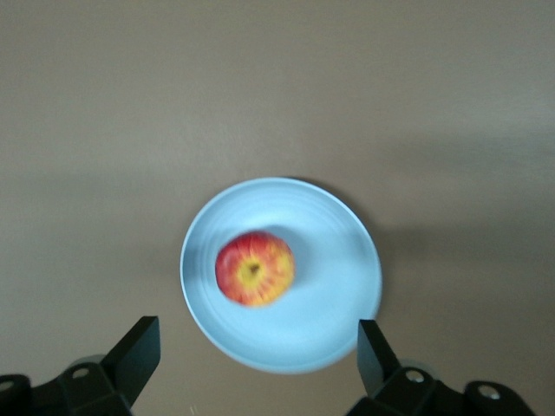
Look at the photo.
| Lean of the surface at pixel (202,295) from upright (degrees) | 61 deg |
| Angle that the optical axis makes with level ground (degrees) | 77 deg |
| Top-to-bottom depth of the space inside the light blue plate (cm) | 2.0 cm |
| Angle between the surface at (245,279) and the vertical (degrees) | 84 deg |
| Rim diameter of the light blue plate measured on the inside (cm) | 19.2 cm |
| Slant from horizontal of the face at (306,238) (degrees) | 5 deg |
